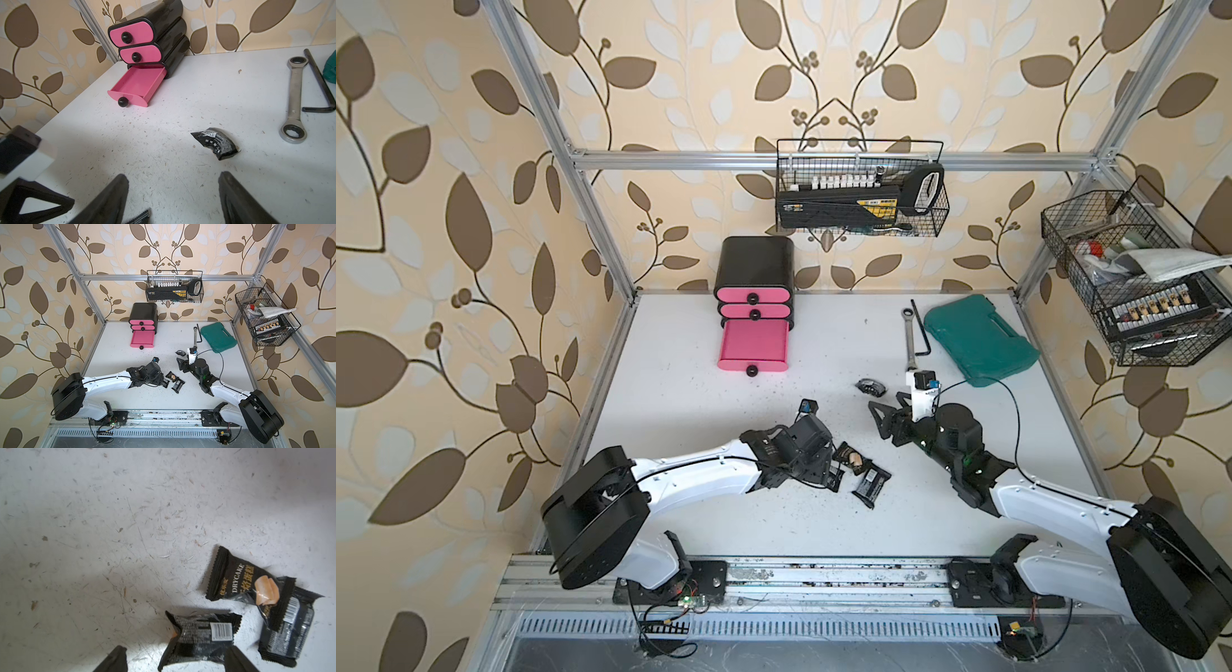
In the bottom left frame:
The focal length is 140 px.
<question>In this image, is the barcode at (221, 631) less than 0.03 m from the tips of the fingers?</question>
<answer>no</answer>
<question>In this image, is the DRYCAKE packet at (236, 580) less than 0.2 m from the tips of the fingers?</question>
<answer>yes</answer>
